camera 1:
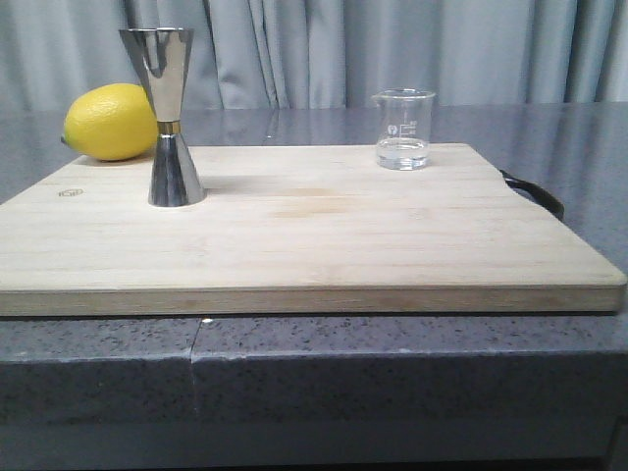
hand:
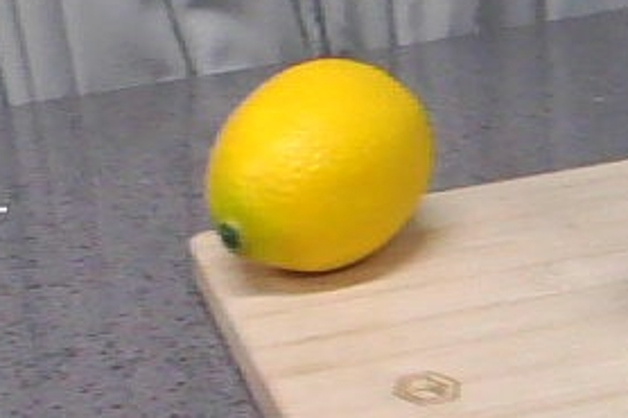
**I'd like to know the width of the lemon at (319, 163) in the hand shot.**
0.076m.

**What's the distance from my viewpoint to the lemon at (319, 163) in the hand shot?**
0.341m.

